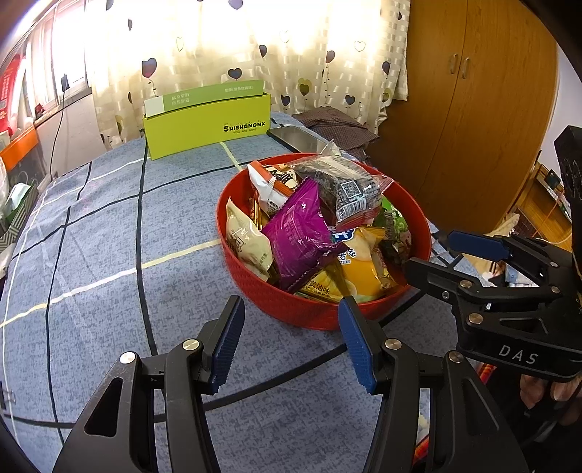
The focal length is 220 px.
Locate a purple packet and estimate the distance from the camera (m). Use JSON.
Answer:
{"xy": [298, 233], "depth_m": 0.140}

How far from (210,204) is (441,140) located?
36.21 inches

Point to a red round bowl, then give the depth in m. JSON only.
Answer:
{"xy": [320, 317], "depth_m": 0.155}

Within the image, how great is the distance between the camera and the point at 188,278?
0.676 feet

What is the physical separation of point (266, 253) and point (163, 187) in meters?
0.259

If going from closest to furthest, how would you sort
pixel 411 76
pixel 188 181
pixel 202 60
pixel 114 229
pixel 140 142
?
pixel 114 229 → pixel 188 181 → pixel 140 142 → pixel 202 60 → pixel 411 76

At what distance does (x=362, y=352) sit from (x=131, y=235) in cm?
28.9

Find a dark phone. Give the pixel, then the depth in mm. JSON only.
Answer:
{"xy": [295, 138], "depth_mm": 430}

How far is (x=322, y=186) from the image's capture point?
18.1cm

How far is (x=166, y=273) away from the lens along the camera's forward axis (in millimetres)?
206

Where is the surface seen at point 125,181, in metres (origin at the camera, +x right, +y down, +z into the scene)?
(-0.302, -0.117, 0.320)

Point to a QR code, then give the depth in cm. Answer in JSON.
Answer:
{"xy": [346, 189], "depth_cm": 17.2}

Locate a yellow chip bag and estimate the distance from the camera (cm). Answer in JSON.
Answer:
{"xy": [360, 269], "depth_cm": 15.5}

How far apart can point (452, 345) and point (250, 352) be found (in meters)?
0.197

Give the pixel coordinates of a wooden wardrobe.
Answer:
(473,109)

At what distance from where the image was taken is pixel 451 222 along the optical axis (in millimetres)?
791

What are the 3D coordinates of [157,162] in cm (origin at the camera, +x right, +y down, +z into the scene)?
(-25.9, -16.0, 36.3)

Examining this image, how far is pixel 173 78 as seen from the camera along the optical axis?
0.459 m

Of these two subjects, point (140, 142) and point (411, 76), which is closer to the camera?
point (140, 142)

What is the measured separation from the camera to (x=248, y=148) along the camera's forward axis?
39.9 cm

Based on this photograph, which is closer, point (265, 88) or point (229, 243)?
point (229, 243)

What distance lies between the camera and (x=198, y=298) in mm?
192

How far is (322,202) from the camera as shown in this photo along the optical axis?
0.180 m
